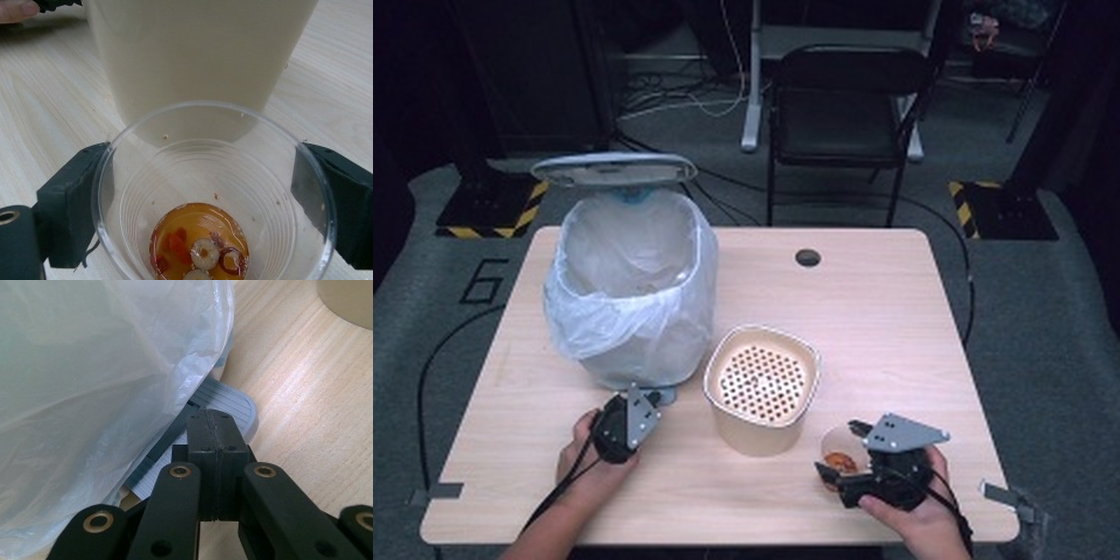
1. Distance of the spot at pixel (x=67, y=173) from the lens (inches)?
Approx. 2.8 inches
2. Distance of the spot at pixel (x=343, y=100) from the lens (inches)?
Approx. 9.2 inches
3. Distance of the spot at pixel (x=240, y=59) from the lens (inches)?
Approx. 5.5 inches
